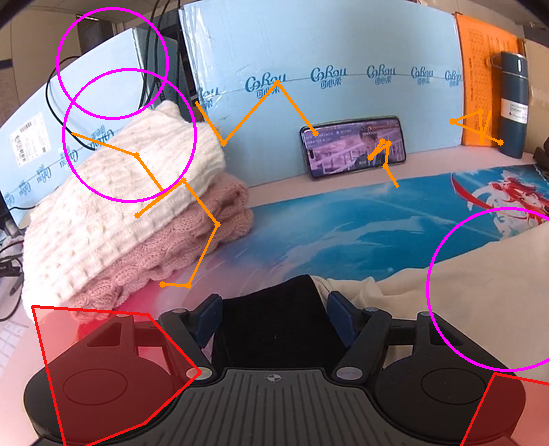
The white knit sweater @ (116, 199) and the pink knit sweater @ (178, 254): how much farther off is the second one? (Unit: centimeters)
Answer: 4.3 cm
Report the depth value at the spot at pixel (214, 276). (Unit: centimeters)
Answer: 20.7 cm
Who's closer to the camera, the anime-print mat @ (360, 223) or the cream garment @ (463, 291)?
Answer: The cream garment
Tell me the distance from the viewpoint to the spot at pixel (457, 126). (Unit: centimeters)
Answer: 35.5 cm
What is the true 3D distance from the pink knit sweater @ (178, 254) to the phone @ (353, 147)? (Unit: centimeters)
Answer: 25.7 cm
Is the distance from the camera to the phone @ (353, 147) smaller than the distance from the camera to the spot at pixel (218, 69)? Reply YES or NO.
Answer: NO
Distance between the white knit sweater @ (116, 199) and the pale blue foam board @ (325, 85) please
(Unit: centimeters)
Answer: 27.8 cm
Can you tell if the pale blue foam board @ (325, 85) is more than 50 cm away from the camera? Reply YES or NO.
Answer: NO
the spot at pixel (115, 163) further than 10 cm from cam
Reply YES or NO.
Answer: YES
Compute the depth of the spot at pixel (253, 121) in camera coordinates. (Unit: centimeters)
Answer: 30.0 cm
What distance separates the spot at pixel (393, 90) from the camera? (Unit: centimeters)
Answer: 30.4 cm
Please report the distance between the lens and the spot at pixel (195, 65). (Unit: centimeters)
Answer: 24.5 cm
